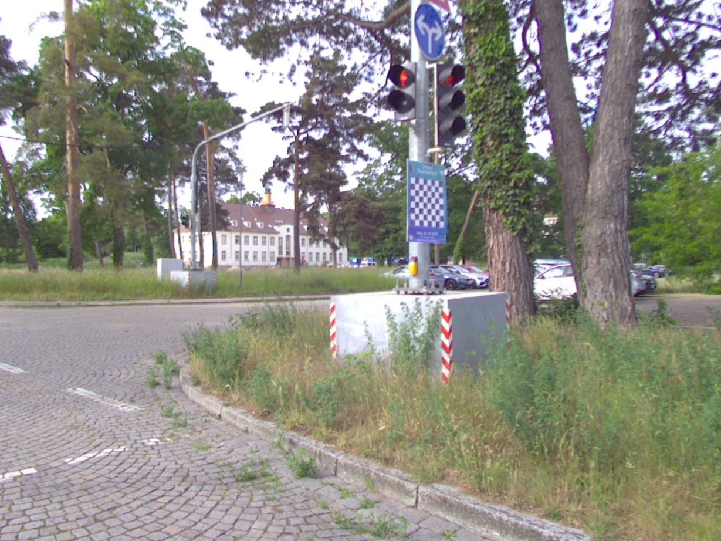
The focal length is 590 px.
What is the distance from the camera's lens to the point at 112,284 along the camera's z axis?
23195 mm

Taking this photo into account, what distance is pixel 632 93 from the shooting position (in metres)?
9.22

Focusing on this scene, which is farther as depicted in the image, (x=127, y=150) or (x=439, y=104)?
(x=127, y=150)

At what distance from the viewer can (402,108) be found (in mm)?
6130

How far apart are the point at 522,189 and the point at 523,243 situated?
78 cm

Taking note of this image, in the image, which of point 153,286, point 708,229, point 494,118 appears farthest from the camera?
point 708,229

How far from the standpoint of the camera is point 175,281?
23738mm

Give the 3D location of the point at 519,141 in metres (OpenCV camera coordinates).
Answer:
(2.32, -1.86, 8.87)

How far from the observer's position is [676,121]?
1373 cm

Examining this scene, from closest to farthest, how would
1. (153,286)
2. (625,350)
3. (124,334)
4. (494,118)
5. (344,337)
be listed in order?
1. (625,350)
2. (344,337)
3. (494,118)
4. (124,334)
5. (153,286)

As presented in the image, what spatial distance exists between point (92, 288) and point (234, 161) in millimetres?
41398

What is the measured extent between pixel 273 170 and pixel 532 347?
114 feet

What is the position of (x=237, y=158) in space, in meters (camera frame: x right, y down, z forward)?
(-13.64, -12.07, 63.42)

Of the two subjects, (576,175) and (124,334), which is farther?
(124,334)

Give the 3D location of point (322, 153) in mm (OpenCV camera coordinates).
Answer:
(-2705, -7932, 40490)

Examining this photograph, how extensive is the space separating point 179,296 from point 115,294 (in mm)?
2535

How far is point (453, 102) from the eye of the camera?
6.25 metres

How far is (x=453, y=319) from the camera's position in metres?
5.48

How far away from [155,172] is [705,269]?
29476 millimetres

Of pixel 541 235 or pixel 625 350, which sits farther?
pixel 541 235

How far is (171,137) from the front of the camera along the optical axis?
1446 inches

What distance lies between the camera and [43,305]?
20704 mm

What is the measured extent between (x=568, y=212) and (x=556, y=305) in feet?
5.37
